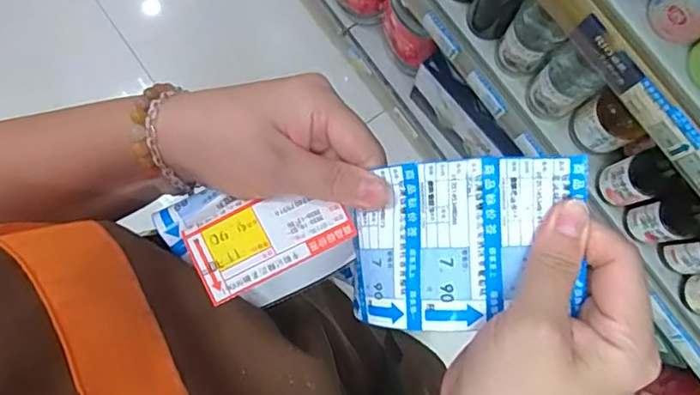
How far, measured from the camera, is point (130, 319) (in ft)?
0.852

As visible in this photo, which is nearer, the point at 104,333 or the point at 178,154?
the point at 104,333

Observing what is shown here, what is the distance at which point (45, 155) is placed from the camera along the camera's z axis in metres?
0.318

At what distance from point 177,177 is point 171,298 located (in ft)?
0.219

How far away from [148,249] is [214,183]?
1.95 inches

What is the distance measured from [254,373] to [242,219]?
0.077 metres

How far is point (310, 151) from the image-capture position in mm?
297

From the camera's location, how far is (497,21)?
2.709 feet

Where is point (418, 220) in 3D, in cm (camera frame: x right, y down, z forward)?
(3.3, 1.1, 28.1)

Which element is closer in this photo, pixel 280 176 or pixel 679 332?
pixel 280 176

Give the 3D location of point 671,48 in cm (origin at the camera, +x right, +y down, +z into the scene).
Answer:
(28.9, -13.4, 52.2)

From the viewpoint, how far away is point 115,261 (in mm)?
277

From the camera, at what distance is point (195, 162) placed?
296 millimetres

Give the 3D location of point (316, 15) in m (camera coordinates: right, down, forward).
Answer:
(-0.075, -0.405, 1.289)

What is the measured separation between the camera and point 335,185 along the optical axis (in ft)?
0.951

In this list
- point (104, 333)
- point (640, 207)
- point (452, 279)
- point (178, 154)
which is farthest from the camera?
point (640, 207)

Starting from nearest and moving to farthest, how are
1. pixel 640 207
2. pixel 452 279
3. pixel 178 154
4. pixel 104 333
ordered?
1. pixel 104 333
2. pixel 452 279
3. pixel 178 154
4. pixel 640 207

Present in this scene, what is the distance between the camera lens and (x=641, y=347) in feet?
0.774

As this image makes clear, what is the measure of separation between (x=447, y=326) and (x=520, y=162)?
0.271ft

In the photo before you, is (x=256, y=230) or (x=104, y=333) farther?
(x=256, y=230)

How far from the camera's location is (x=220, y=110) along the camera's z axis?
11.59 inches

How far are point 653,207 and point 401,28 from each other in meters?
0.550

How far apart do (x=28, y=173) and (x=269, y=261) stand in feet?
0.482
